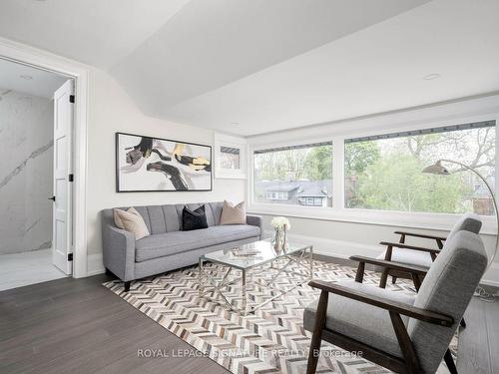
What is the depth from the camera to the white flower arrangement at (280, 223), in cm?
292.0
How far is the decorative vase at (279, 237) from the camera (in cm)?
288.8
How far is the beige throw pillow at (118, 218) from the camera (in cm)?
304.2
